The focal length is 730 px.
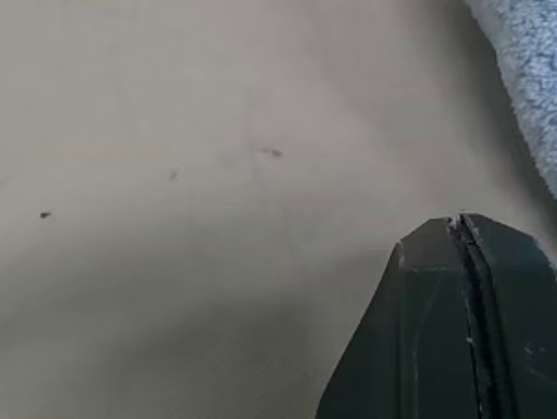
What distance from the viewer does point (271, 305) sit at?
0.12 m

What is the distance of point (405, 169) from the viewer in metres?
0.13

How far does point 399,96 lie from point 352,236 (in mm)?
35

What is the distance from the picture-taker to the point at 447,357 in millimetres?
66

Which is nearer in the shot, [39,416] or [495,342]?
[495,342]

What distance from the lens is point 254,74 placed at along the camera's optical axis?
0.15 metres

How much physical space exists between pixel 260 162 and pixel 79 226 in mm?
34

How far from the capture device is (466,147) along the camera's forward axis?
133 millimetres

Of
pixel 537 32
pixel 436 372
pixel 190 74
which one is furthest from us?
pixel 190 74

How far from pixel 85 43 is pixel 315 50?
50 millimetres

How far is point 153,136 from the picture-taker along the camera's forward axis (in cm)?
14.5

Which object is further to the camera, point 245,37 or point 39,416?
point 245,37

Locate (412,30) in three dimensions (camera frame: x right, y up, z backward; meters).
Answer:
(0.030, 0.040, -0.158)

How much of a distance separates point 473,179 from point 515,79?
2.1 cm

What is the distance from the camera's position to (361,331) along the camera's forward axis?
0.07 meters

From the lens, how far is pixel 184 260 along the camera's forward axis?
12.7 cm

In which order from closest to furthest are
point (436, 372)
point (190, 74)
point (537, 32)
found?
1. point (436, 372)
2. point (537, 32)
3. point (190, 74)

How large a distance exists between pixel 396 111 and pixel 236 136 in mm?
32

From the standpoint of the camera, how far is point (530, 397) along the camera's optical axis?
6.1 centimetres

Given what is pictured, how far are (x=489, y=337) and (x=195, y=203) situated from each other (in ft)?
0.25

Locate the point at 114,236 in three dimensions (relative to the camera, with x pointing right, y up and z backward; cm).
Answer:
(-2.8, -0.5, -13.2)

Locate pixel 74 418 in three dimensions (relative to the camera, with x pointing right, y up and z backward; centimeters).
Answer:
(-3.0, -3.1, -11.4)

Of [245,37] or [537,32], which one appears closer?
[537,32]
